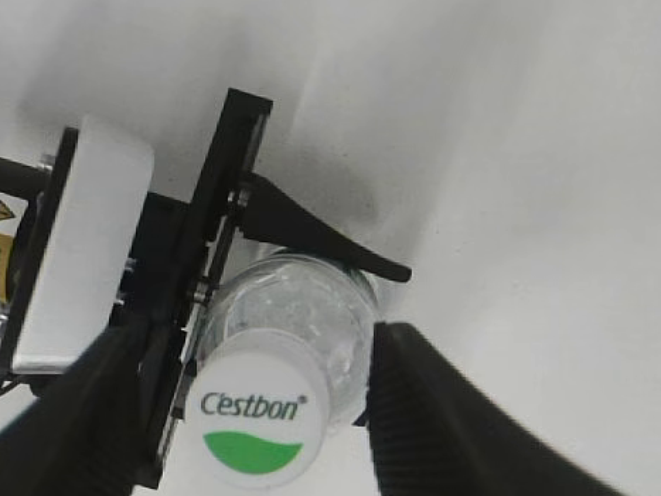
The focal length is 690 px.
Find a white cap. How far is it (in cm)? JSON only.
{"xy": [256, 398], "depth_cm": 14.6}
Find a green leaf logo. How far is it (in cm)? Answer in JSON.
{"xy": [248, 454], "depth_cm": 14.7}
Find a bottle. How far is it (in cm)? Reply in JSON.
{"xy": [285, 340], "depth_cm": 15.0}
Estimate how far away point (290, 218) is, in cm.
24.4
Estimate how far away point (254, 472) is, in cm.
14.7
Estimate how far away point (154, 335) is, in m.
0.23
